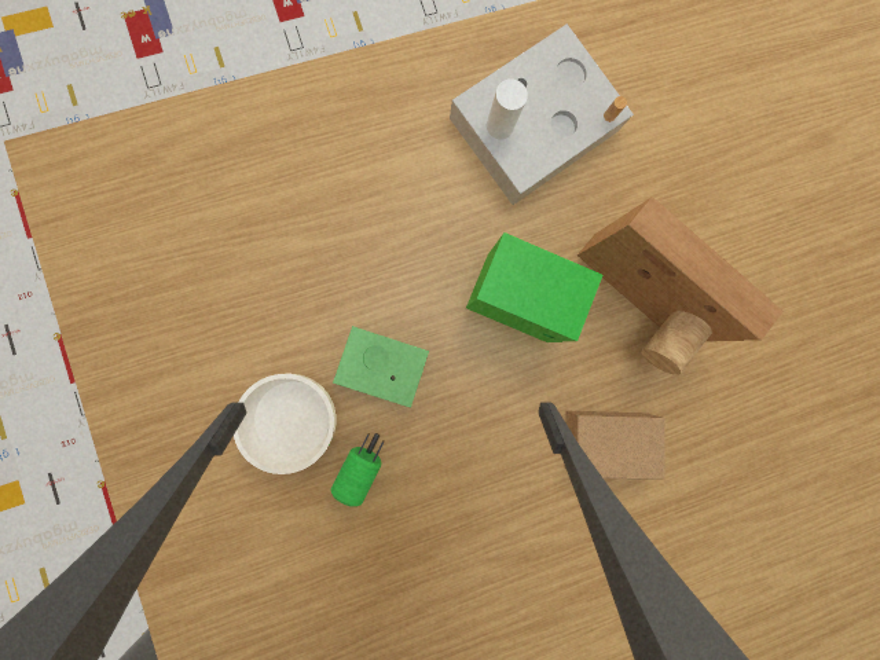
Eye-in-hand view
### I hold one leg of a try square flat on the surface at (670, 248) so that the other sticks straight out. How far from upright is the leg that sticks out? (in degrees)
1

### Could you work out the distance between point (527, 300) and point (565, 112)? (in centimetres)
17

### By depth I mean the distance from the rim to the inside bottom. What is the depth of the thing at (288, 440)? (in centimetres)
2

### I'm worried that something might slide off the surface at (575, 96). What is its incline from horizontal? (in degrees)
0

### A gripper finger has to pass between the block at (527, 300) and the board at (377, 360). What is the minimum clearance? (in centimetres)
5

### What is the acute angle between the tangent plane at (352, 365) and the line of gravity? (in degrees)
90

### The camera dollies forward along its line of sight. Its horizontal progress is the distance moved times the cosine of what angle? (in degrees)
85

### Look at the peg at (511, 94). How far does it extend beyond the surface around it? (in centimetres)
4

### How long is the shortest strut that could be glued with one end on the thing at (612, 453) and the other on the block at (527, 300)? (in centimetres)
6

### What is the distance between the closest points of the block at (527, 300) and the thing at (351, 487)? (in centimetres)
13

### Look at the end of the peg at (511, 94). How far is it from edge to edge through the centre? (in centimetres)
2

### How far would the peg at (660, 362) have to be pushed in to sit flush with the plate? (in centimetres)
4

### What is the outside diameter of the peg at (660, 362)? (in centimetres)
3

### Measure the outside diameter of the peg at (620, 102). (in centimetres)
1

